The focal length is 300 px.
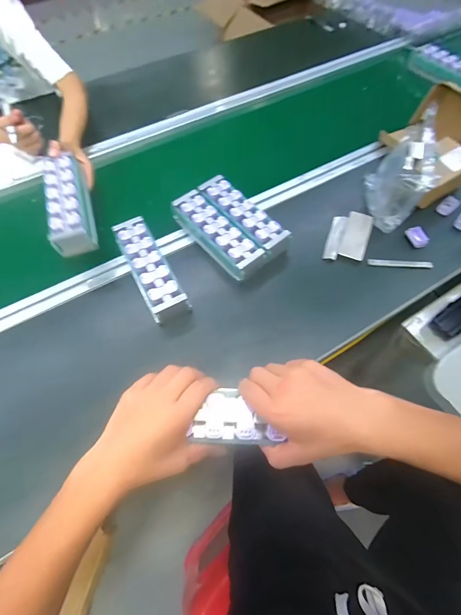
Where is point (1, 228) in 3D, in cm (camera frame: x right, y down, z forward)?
(-57.6, -19.9, 75.9)

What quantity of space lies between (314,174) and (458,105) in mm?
291

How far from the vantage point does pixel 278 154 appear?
44.20 inches

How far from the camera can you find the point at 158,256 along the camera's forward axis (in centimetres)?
48.5

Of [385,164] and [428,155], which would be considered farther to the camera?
[385,164]

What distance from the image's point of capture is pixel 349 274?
0.535 m

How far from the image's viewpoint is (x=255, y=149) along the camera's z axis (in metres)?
1.115

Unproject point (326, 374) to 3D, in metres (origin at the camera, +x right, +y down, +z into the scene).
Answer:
(0.094, 0.065, 0.297)

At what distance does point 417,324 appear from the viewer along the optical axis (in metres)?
0.597

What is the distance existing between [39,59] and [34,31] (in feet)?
0.156

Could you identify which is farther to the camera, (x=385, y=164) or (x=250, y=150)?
(x=250, y=150)

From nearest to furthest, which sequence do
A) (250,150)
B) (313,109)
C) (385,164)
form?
(385,164)
(313,109)
(250,150)

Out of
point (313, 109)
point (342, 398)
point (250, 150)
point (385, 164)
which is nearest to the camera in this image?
point (342, 398)

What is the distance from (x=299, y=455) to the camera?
28.5 centimetres

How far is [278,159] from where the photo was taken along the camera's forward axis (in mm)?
1131

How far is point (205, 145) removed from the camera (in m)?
1.080

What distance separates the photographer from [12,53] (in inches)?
27.08

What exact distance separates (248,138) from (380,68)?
1.420ft

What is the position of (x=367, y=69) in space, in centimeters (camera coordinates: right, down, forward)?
(38.1, -66.2, 84.1)

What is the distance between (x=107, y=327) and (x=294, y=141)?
893mm

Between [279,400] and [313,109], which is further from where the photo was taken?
[313,109]

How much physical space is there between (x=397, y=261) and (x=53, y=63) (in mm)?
845

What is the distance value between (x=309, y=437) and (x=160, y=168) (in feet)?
3.531
